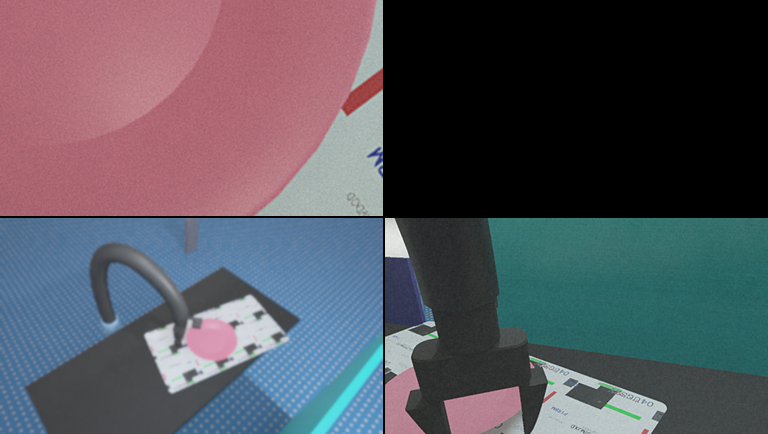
What's the depth of the plate @ 55,76 in this frame? Use millimetres. A rough figure will do.
Answer:
165 mm
Need depth of the surface at 158,138 from the camera. Use millimetres. A rough figure will do.
Answer:
162 mm
Can you estimate how far the surface at 267,24 is from the plate @ 55,76? Use millimetres. A rough figure will do.
Answer:
84 mm
From the camera, how far is the surface at 267,24? Use millimetres. A rough figure will do.
Answer:
164 mm
Tell me how far it is between the surface at 158,138 and the surface at 144,32. Use millimetres. A rough figure will do.
Answer:
42 mm
From the surface at 357,103, how far is the surface at 105,177? Use millimetres. A rough figure will do.
Answer:
104 mm
